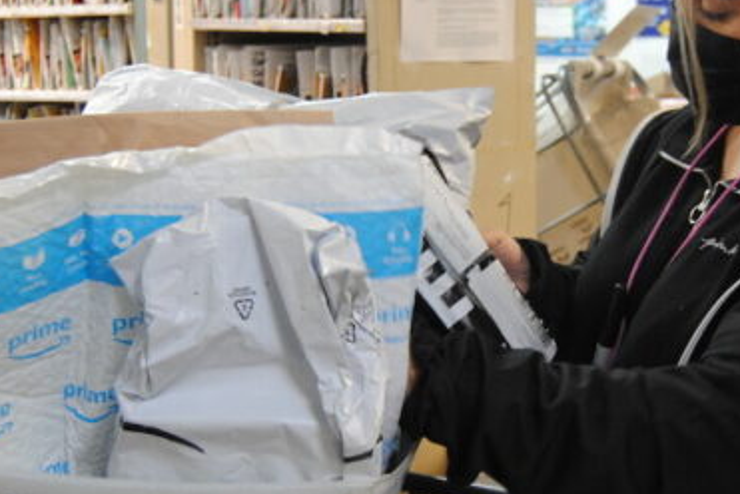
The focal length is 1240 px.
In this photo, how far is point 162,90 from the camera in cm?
116

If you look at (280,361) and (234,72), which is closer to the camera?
(280,361)

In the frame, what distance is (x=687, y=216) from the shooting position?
1296 millimetres

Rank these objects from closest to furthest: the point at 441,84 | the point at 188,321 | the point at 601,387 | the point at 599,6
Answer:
the point at 188,321 → the point at 601,387 → the point at 441,84 → the point at 599,6

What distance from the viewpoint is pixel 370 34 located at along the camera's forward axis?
10.4 ft

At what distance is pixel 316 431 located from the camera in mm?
822

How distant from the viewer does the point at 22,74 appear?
379cm

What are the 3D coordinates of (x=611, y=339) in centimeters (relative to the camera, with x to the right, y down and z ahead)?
(26, 10, 131)

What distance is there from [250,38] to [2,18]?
0.74m

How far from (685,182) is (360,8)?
79.1 inches

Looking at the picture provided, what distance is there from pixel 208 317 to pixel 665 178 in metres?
0.73

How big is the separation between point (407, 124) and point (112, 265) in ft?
1.10

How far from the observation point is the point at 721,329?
1.02 m

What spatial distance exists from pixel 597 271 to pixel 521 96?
211 cm

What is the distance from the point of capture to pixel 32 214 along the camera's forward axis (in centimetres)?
86

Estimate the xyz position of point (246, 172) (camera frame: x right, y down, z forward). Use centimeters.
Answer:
(-9, -5, 88)

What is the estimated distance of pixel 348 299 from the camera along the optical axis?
2.71ft

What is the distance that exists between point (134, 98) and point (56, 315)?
12.9 inches

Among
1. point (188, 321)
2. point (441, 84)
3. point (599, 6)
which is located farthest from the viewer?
point (599, 6)

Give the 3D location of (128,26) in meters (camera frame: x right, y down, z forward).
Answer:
(-0.68, -0.62, 3.58)

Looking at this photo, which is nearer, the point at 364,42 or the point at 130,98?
the point at 130,98

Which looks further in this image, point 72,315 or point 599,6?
point 599,6

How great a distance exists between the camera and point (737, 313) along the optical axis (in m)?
1.02
